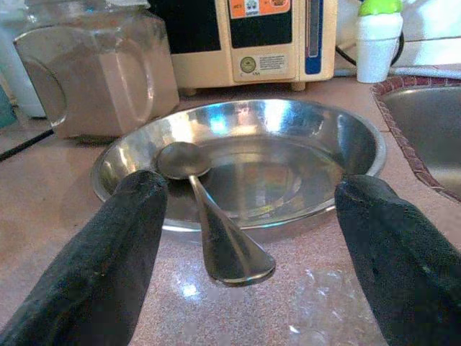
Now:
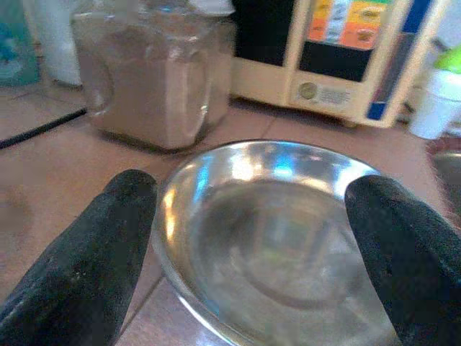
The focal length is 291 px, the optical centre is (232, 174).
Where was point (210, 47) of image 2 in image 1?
[137, 36]
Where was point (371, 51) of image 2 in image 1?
[289, 12]
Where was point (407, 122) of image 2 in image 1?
[355, 74]
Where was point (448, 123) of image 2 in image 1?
[388, 63]
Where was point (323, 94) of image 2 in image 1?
[261, 63]
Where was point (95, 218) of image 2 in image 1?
on the gripper
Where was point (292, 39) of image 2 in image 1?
[220, 22]
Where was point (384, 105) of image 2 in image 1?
[319, 58]
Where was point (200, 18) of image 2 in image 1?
[121, 12]
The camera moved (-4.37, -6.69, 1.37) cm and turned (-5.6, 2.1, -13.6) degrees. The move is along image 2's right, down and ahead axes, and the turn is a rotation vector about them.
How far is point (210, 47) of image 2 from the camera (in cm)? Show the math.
Same point in image 1: (137, 36)
Lens distortion: small
With the camera's turn undone = (137, 36) rotated by (5.6, -2.1, 13.6) degrees = (161, -24)
Parallax in y = -24 - 47 = -71 px
Pixels from centre = -24 - 174 = -198 px
Depth = (focal length × move down - pixels from centre × move ahead) / parallax = (291 × (-6.69) - (-198) × 1.37) / (-71) = (-1946.79 - (-271.26)) / (-71) = -1675.53 / (-71) = 23.6 cm
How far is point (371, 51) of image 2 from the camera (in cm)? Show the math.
Same point in image 1: (289, 12)
Lens distortion: small
With the camera's turn undone = (289, 12) rotated by (5.6, -2.1, 13.6) degrees = (323, -7)
Parallax in y = -7 - 51 = -58 px
Pixels from centre = -7 - 174 = -181 px
Depth = (focal length × move down - pixels from centre × move ahead) / parallax = (291 × (-6.69) - (-181) × 1.37) / (-58) = (-1946.79 - (-247.97)) / (-58) = -1698.82 / (-58) = 29.3 cm
